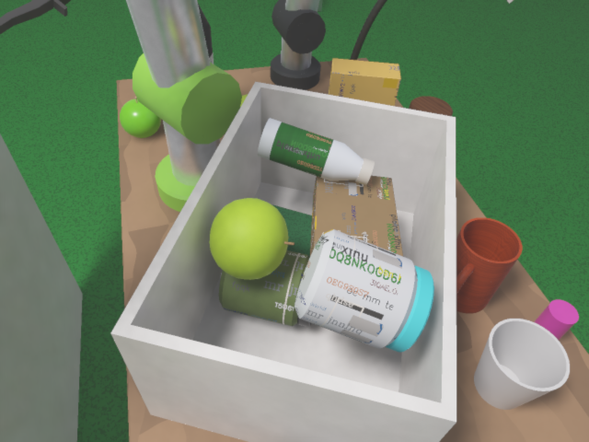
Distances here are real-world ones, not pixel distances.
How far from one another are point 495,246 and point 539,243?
118.1 cm

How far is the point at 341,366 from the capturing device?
0.52 meters

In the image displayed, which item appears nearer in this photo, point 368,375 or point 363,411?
point 363,411

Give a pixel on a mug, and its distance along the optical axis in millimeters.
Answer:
(479,269), 515 millimeters

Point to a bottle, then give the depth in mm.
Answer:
(312, 153), 521 mm

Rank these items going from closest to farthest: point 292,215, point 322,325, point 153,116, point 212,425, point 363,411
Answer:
point 363,411, point 322,325, point 212,425, point 292,215, point 153,116

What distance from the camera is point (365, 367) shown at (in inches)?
20.39

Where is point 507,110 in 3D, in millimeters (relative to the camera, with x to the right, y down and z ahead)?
(997, -519, 2139)

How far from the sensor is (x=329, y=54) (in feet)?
7.89

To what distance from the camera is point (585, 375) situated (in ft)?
1.74

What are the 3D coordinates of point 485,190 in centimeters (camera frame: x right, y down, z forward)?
(73.2, -11.8, 175.2)

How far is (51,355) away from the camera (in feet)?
3.30

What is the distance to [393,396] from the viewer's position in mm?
327

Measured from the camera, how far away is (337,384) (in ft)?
1.09

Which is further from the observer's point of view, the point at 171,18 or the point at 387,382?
the point at 387,382

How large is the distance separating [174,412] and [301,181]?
0.37 meters

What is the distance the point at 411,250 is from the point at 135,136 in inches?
18.94

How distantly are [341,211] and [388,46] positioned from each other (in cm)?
224.9

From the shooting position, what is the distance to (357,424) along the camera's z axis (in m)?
0.36

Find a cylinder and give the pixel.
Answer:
(558,318)

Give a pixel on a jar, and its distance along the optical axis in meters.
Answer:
(364, 292), 0.354 meters
